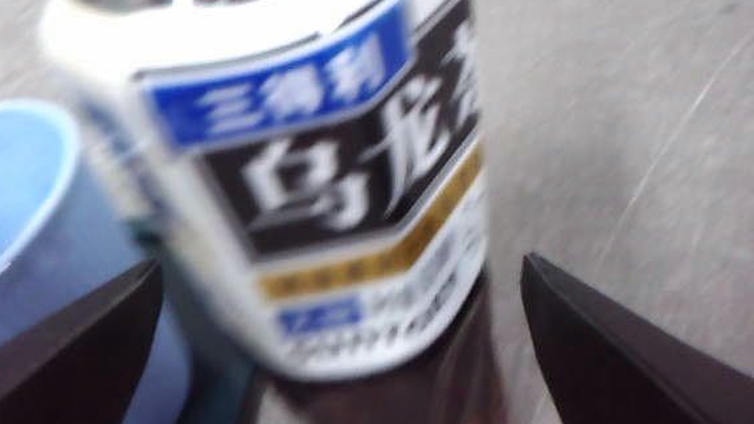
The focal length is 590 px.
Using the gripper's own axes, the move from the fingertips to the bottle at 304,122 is 1cm to the left, 5cm up and 4cm back.
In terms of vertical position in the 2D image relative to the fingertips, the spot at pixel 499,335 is further down.
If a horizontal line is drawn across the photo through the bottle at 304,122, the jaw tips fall below it.
